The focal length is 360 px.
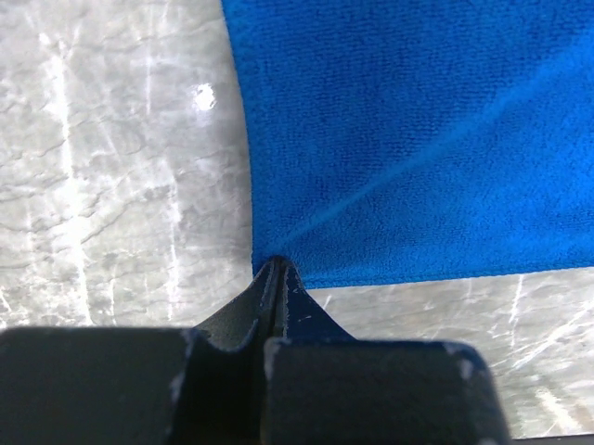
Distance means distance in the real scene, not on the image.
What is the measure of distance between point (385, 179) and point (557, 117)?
5.5cm

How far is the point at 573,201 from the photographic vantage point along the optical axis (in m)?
0.131

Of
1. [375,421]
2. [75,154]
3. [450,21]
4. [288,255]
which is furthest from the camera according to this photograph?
[288,255]

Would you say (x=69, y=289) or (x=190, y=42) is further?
(x=69, y=289)

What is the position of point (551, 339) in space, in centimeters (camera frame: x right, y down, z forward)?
(13.9, 6.2, 19.5)

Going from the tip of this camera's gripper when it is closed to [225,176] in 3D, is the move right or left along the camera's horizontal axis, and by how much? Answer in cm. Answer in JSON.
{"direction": "left", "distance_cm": 1.8}

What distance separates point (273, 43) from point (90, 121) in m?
0.061

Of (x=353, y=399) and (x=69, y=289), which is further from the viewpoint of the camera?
(x=69, y=289)

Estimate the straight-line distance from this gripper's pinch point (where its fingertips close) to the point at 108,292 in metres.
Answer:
0.079

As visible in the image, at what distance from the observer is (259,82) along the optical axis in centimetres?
10.4

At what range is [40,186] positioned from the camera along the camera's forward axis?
4.90 inches

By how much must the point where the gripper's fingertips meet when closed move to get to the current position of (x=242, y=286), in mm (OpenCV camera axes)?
(-17, 10, 11)

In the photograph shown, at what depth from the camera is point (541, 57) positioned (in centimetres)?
9.9

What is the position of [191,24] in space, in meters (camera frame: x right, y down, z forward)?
(-0.027, -0.052, 0.094)

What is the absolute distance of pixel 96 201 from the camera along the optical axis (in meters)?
0.129

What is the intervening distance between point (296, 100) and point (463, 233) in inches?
3.25

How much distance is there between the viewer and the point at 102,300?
0.539ft

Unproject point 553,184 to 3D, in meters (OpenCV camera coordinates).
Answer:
(0.091, -0.014, 0.126)

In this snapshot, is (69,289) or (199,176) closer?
(199,176)

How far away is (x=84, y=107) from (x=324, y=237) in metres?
0.090

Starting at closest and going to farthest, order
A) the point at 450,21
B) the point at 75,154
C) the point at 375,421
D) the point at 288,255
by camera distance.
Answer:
the point at 375,421 < the point at 450,21 < the point at 75,154 < the point at 288,255

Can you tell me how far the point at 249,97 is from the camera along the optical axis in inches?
4.19

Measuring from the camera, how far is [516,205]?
13.2 centimetres

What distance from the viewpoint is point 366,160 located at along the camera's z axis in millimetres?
119

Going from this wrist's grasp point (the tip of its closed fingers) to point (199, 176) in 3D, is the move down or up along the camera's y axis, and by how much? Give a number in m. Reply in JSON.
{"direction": "up", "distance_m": 0.034}

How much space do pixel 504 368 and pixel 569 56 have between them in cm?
18.2

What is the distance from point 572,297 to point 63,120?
222mm
